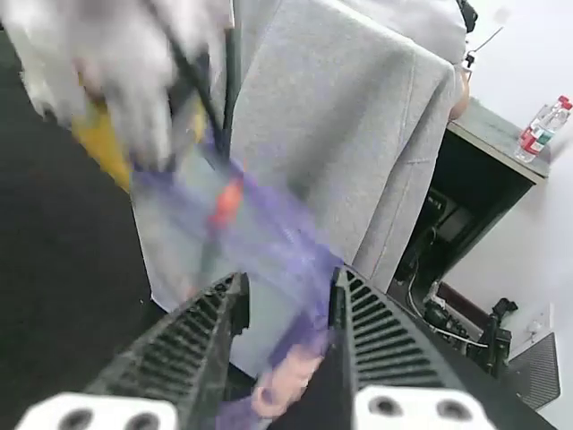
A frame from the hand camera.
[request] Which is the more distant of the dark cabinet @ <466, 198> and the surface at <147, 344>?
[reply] The farther one is the dark cabinet @ <466, 198>.
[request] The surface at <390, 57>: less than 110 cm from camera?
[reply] Yes
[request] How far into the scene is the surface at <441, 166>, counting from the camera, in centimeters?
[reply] Approximately 148.4 cm.
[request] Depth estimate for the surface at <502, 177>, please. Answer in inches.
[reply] 55.2 in from the camera.
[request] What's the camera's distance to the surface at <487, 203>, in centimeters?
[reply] About 145.9 cm.
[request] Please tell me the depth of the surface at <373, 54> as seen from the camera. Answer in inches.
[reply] The surface at <373, 54> sits about 20.2 in away.
